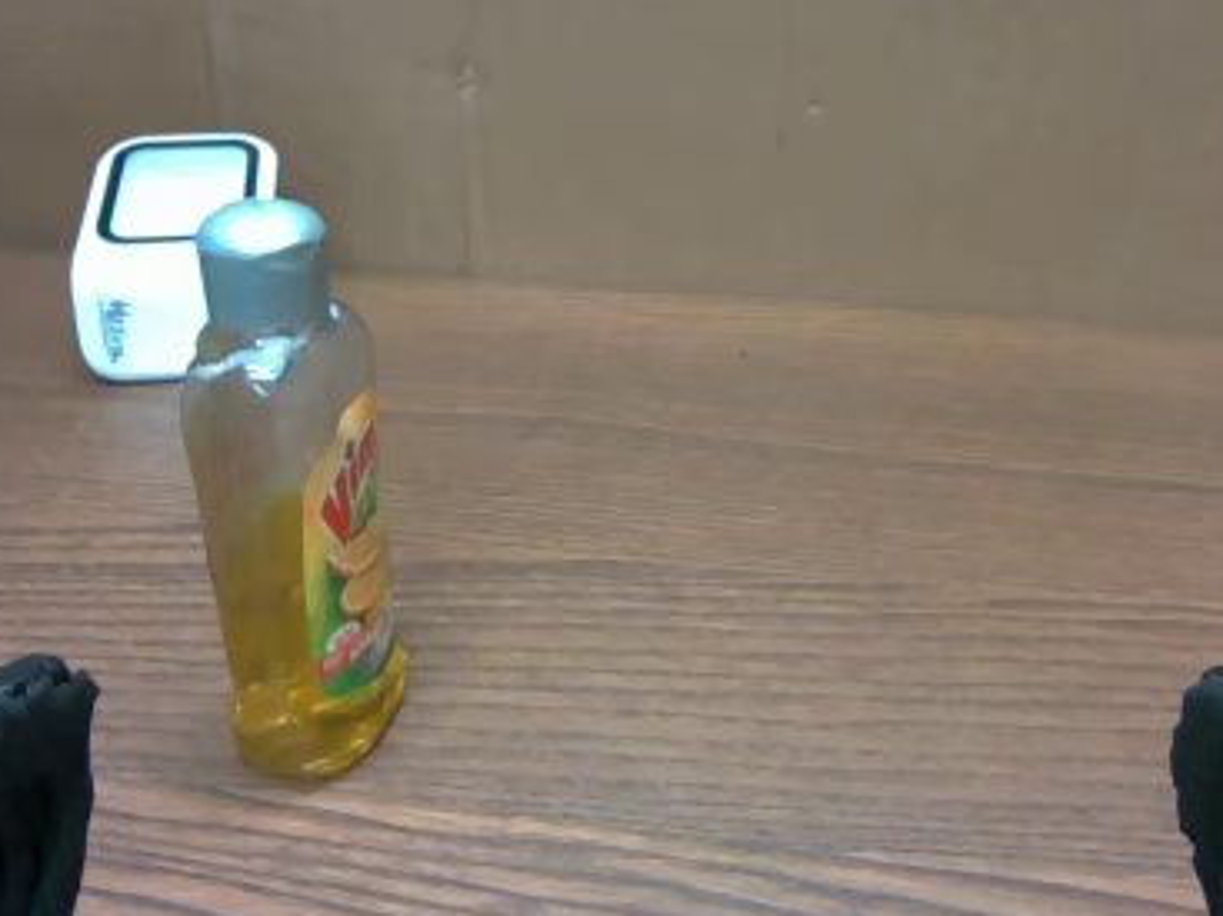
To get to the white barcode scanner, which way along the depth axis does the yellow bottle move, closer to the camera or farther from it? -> Farther.
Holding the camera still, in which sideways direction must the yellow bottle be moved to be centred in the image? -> Right.
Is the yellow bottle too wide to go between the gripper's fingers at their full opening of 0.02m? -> Yes.
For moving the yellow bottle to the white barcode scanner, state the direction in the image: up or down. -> Up.
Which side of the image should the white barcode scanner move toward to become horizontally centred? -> Right.
